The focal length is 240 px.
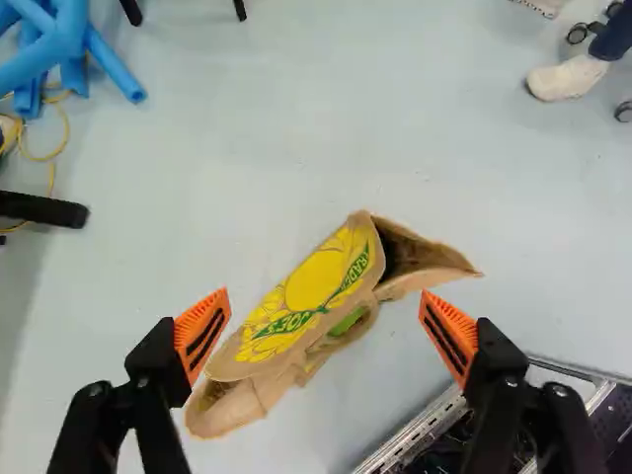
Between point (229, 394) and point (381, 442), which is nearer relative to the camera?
point (229, 394)

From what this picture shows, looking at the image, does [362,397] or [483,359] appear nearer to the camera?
[483,359]

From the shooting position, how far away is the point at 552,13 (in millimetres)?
918

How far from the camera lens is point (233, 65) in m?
0.767

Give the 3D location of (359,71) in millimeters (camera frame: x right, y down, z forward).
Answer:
(119, -600, 803)

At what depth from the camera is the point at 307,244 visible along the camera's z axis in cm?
67.2

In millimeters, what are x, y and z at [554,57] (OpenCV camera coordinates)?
(899, -741, 881)

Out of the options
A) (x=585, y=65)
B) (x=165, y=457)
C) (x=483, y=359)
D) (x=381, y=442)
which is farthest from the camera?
(x=585, y=65)

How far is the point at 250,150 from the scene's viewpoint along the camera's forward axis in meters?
0.712

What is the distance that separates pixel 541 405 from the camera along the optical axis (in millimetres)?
99

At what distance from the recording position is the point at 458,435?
523 millimetres

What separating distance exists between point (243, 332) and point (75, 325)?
18.21 inches

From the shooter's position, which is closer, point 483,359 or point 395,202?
point 483,359

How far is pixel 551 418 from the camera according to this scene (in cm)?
9.2

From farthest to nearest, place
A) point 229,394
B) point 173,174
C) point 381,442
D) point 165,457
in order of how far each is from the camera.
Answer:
point 173,174, point 381,442, point 229,394, point 165,457

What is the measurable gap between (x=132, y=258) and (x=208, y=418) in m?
0.510

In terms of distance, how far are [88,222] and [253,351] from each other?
2.026 feet

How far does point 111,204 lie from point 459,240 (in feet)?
3.304

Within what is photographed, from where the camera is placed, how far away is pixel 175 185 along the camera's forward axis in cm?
67.2

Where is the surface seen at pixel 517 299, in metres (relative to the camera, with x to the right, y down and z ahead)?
(0.567, 0.157, 0.688)

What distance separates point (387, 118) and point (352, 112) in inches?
4.69

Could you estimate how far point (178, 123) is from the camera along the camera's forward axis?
0.709m

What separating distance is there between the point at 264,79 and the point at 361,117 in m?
0.342
